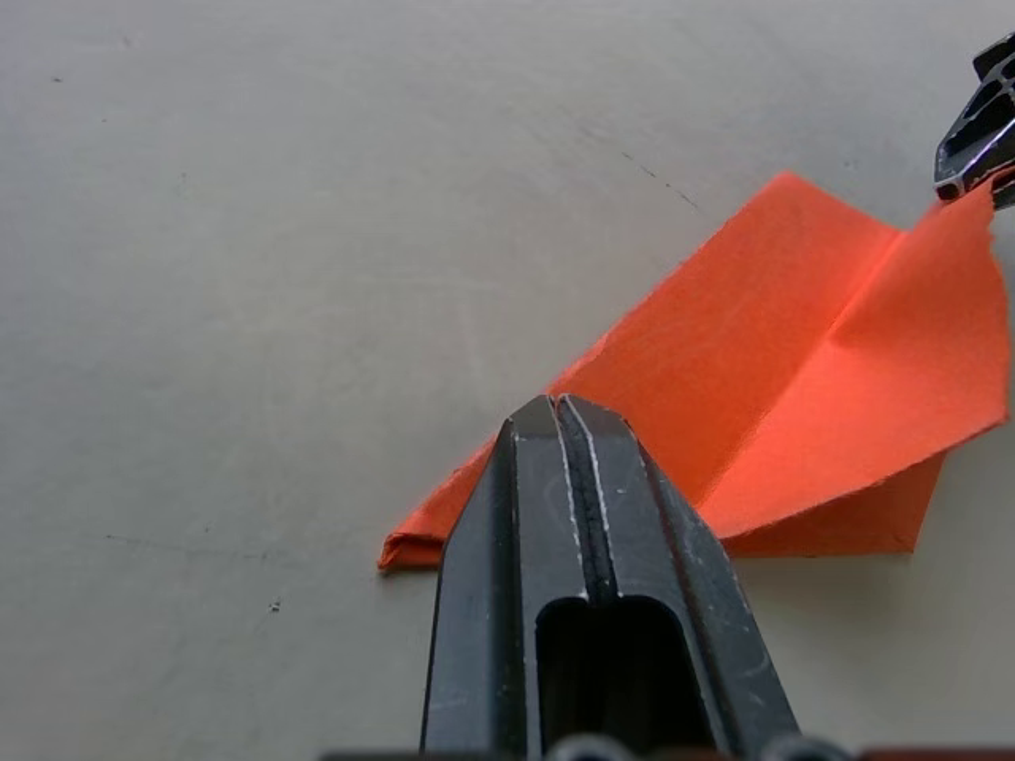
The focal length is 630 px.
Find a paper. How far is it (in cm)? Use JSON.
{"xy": [801, 373], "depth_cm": 14.1}
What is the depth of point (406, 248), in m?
0.112
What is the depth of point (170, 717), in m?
0.069
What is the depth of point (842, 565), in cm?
11.0
